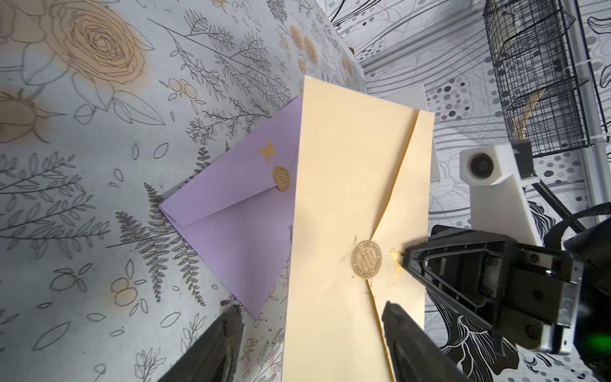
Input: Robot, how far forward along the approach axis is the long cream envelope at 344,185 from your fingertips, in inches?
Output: about 2.9 inches
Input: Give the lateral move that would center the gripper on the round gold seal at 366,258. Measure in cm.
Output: right 4.1 centimetres
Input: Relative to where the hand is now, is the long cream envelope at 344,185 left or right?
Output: right
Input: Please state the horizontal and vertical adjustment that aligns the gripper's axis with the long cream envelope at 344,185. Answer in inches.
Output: right 1.0 inches, up 0.9 inches
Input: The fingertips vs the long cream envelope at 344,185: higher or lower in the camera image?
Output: lower
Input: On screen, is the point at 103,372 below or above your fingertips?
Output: below
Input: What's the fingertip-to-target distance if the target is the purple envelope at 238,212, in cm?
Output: about 10.3 centimetres
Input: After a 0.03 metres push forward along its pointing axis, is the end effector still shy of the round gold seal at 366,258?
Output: yes
